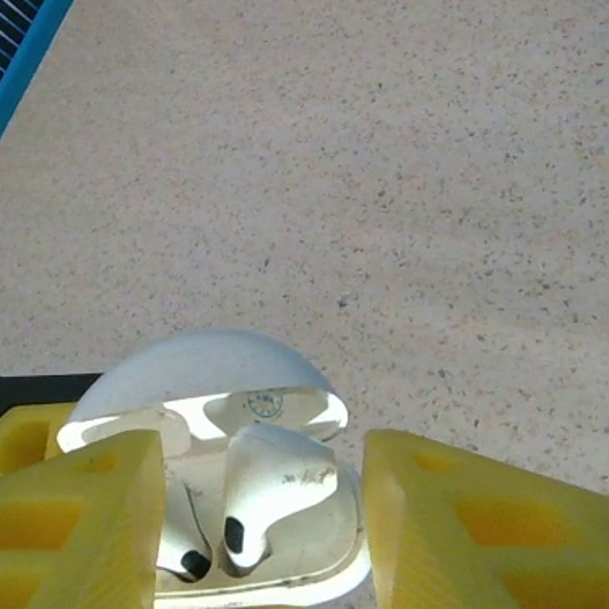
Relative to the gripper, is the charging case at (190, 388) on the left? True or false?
true
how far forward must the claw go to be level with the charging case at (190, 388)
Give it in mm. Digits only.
8
